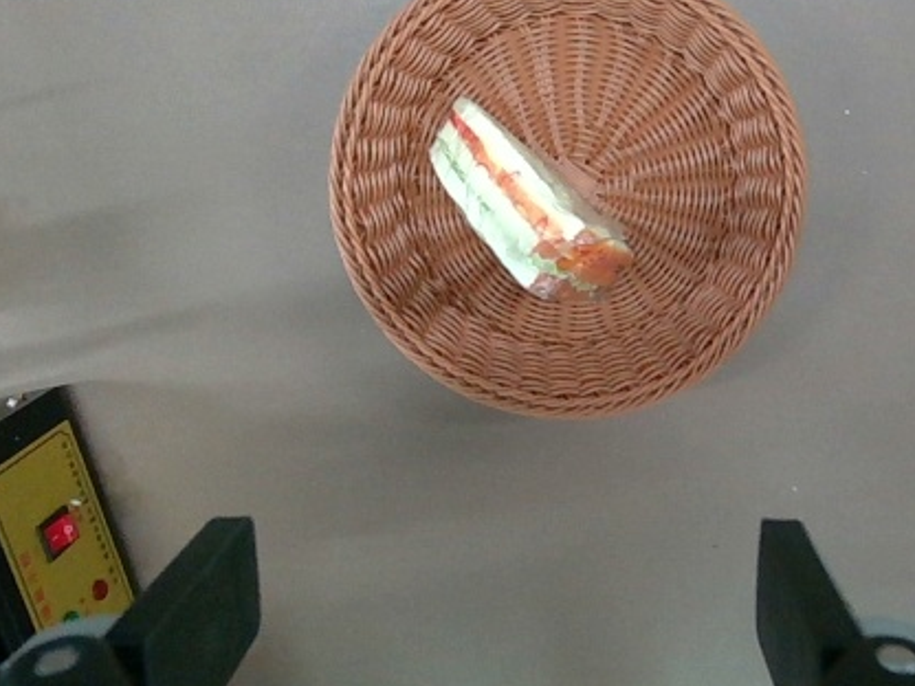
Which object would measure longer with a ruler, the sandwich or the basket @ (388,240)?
The basket
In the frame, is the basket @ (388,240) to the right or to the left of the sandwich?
Left
